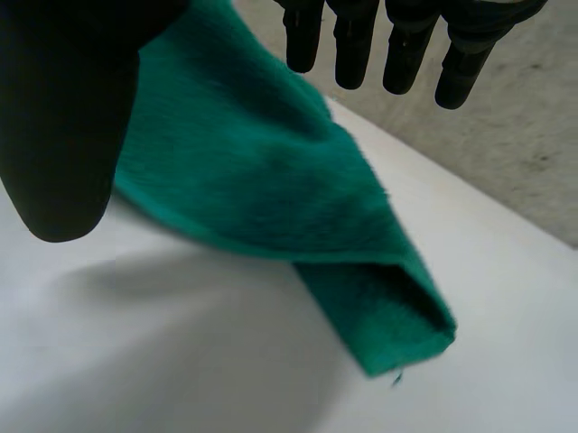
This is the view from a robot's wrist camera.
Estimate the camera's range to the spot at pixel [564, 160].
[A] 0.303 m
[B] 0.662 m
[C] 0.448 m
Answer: [C] 0.448 m
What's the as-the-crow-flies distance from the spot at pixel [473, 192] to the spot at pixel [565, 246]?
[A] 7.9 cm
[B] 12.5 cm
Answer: [B] 12.5 cm
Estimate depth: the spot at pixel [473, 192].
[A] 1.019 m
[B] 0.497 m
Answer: [B] 0.497 m
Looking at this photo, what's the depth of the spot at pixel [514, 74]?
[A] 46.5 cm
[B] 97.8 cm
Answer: [A] 46.5 cm
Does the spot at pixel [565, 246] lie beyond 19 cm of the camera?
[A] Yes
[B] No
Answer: [A] Yes
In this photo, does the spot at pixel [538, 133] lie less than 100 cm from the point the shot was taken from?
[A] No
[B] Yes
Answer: [B] Yes
